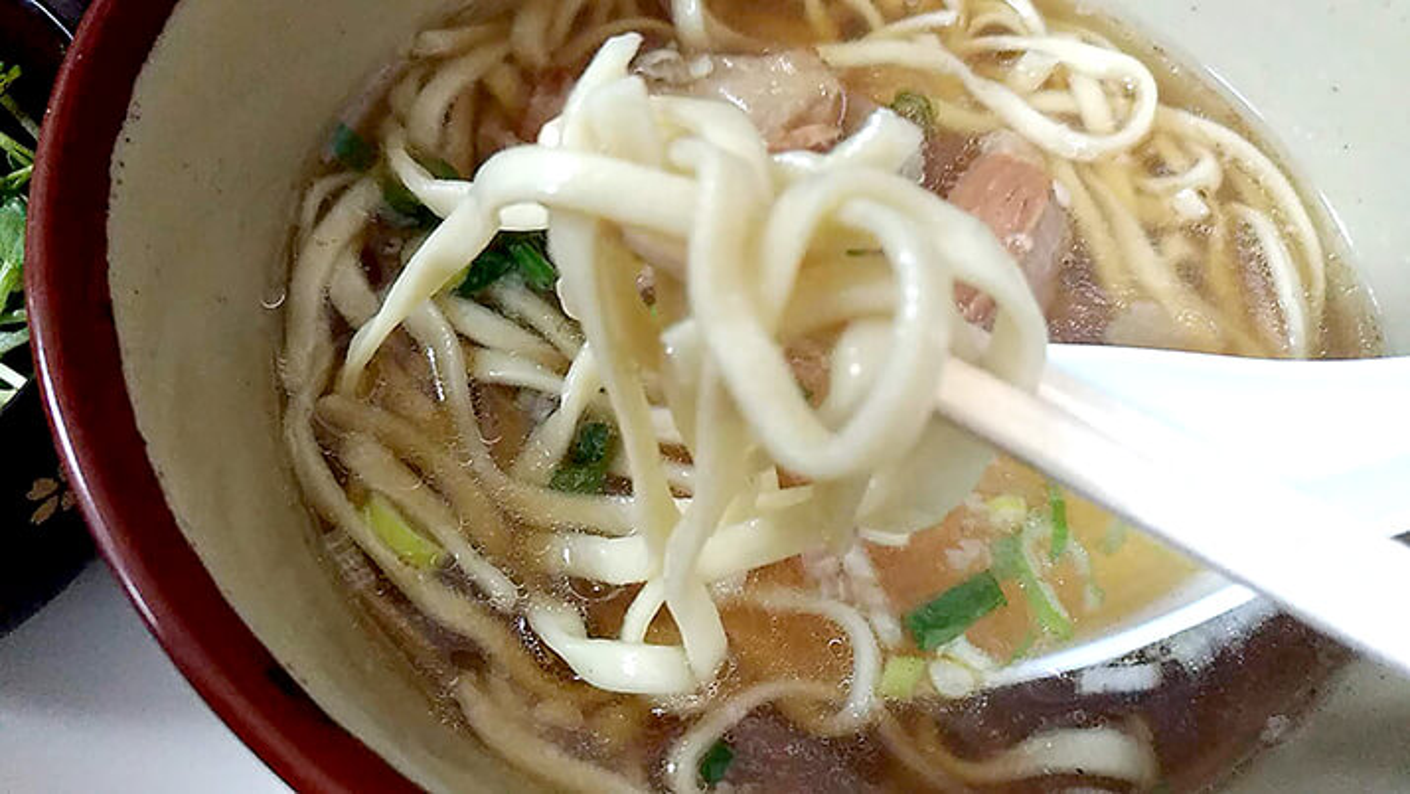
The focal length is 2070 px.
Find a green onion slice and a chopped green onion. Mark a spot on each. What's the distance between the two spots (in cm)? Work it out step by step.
Green onion slice: pixel (954, 611), depth ~ 26.3 cm
Chopped green onion: pixel (1031, 585), depth ~ 26.8 cm
Difference in the image plane ~ 1.1 cm
Depth difference = 26.8 - 26.3 = 0.5 cm
Total distance = sqrt(difference in the image plane**2 + depth difference**2) = sqrt(1.1**2 + 0.5**2) = 1.2 cm
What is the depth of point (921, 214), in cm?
19.6
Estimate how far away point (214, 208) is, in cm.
25.1
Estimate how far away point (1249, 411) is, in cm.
25.3
